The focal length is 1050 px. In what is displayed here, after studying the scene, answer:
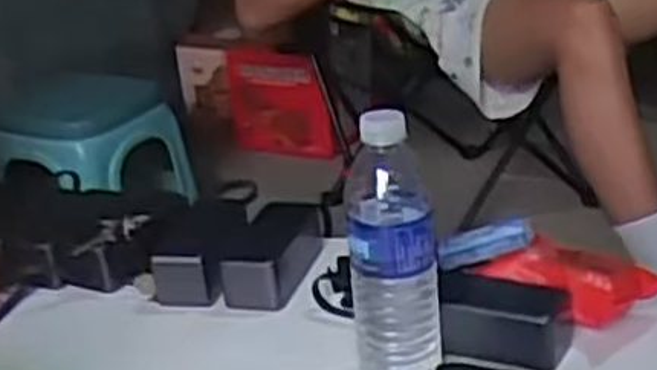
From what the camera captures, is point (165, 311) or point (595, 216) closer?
point (165, 311)

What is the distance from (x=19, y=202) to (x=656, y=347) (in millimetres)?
593

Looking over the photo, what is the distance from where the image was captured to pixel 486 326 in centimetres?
79.9

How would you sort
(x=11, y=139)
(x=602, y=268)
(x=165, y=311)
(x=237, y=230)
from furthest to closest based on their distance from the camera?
(x=11, y=139), (x=237, y=230), (x=165, y=311), (x=602, y=268)

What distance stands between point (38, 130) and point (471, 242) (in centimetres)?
127.2

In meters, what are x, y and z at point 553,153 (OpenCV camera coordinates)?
(0.509, -0.071, 2.351)

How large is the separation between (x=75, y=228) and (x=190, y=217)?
0.109 meters

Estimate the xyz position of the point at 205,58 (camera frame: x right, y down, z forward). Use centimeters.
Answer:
(-28.7, -29.6, 251.9)

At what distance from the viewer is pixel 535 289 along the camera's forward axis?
0.824m

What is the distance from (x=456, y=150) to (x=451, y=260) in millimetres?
1625

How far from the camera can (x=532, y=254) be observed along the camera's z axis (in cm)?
84.8

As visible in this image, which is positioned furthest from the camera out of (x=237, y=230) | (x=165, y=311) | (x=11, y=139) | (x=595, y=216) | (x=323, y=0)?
(x=595, y=216)

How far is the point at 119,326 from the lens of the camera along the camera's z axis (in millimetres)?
920

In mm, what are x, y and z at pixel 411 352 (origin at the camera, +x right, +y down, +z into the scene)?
(64, 129, 804)

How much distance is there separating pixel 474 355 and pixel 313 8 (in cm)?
145.2

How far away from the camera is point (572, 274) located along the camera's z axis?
32.60 inches

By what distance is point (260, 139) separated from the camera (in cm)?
262.8

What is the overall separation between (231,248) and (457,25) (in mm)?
928

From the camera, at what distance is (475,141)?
2519 millimetres

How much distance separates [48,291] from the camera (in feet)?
3.227

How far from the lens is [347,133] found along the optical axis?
2.321 metres

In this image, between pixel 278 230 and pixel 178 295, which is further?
pixel 278 230

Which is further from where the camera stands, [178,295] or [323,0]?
[323,0]
